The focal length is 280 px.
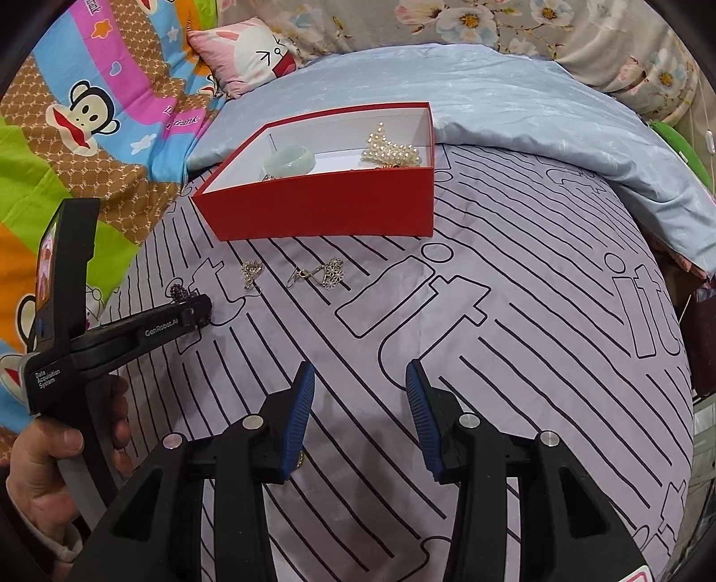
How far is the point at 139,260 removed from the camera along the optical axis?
29.6cm

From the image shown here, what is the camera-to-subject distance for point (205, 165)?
1.321 feet

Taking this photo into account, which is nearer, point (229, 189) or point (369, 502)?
point (369, 502)

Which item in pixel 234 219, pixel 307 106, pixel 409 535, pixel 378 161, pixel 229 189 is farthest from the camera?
pixel 307 106

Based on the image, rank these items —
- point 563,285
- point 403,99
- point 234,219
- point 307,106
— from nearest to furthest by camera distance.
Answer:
point 563,285, point 234,219, point 403,99, point 307,106

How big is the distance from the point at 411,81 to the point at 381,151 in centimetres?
32.8

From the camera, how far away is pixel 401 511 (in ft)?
0.395

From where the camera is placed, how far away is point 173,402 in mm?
179

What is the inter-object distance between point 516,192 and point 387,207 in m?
0.150

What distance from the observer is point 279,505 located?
5.15 inches

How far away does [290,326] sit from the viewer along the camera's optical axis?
0.200 metres

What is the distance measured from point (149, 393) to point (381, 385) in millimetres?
206

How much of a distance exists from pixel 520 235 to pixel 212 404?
28.4 cm

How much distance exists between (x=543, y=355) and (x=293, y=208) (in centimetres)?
22.2

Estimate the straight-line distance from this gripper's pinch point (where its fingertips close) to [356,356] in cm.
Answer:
4.9

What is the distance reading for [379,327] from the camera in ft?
0.611

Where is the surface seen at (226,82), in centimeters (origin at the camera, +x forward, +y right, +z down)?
(61.8, -43.6, -71.6)

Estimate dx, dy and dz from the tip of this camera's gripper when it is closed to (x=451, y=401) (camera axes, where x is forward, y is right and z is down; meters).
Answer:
(-0.040, 0.031, -0.001)

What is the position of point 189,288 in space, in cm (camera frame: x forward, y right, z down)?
(24.5, -17.4, -1.3)

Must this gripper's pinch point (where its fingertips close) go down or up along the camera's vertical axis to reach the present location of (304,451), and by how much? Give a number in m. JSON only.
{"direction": "down", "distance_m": 0.055}

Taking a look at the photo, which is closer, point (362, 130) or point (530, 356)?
point (530, 356)

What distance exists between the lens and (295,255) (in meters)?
0.238

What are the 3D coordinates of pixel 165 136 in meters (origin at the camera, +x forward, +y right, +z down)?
(0.421, -0.432, -0.365)

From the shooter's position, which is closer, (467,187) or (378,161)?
(467,187)

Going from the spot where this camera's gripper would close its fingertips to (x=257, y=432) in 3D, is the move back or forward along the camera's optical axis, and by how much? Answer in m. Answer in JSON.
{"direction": "back", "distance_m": 0.058}

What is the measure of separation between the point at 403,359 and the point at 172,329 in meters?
0.162

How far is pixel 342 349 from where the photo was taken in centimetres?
18.3
